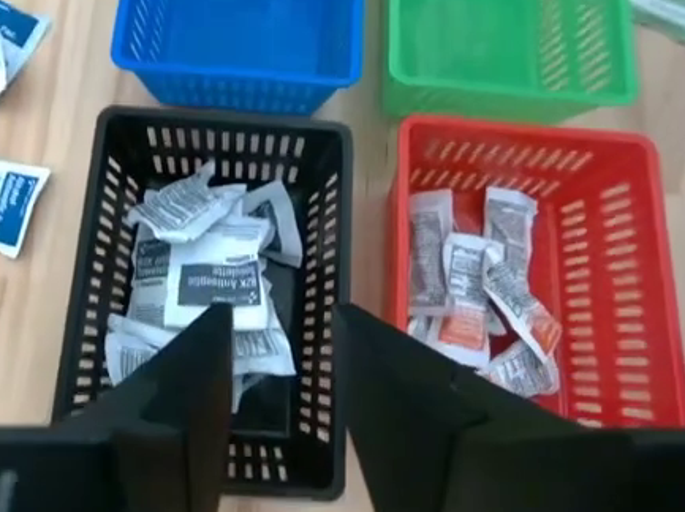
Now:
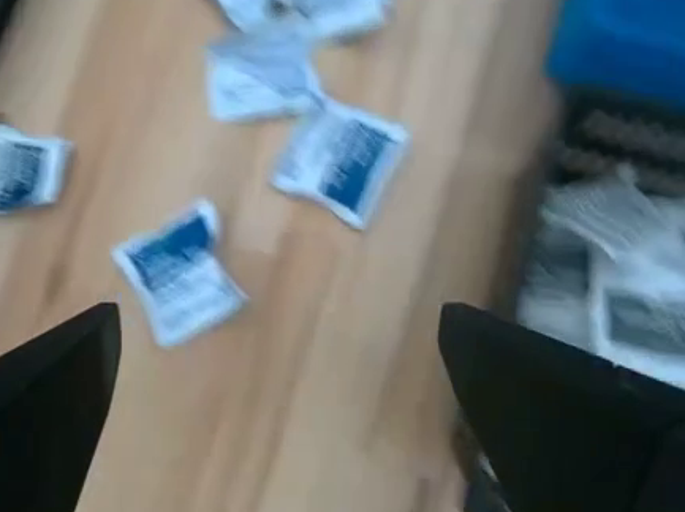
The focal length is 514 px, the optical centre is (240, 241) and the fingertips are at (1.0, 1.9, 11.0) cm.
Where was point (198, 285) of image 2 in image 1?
out of view
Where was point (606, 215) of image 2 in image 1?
[179, 205]
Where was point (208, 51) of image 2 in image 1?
out of view
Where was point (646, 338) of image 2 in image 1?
[210, 296]
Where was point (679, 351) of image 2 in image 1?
[234, 299]
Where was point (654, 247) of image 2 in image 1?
[213, 221]
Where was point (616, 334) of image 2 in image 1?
[186, 297]
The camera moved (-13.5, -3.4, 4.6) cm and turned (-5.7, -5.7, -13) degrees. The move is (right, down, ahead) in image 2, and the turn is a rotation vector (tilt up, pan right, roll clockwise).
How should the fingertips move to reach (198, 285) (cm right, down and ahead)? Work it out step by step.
Match in image 1: out of view, so can't triangulate
Estimated depth ~ 22.0 cm
Right of the camera = (x - centre x) * depth / focal length = (198 - 240) * 22.0 / 514 = -1.8 cm
Down from the camera = (y - centre y) * depth / focal length = (285 - 241) * 22.0 / 514 = 1.9 cm
Offset = (right, down, depth) - fingertips = (-1.8, 1.9, 22.0) - (1.0, 1.9, 11.0) = (-2.8, 0.0, 11.0) cm
If I closed now, would that point be between the fingertips? no
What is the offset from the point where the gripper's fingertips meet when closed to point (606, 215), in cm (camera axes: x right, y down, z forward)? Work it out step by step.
Match in image 1: (179, 205)
Lens distortion: small
With the camera's turn undone = (179, 205) rotated by (5.7, 5.7, 13) degrees = (245, 147)
Parallax in x = 245 - 606 = -361 px
Pixels from centre = 245 - 240 = 5 px
Depth = (focal length * move right - pixels from centre * move ahead) / parallax = (514 * (-13.5) - 5 * 4.6) / (-361) = (-6939 - 23) / (-361) = -6962 / (-361) = 19.3 cm
Right of the camera ~ 13.9 cm
Down from the camera ~ -1.0 cm
Offset = (right, down, depth) - fingertips = (13.9, -1.0, 19.3) - (1.0, 1.9, 11.0) = (12.9, -2.9, 8.3) cm
If I closed now, would that point be between the fingertips? no
